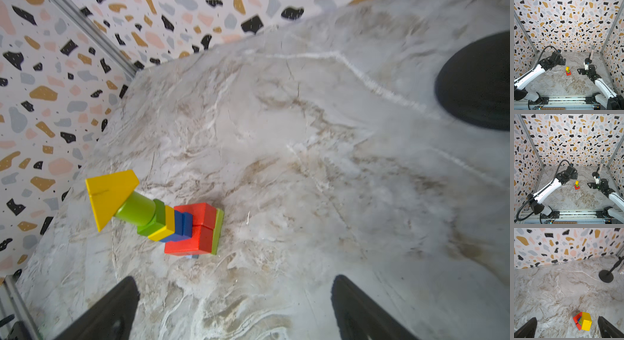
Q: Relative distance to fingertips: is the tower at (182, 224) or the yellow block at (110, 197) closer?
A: yellow block
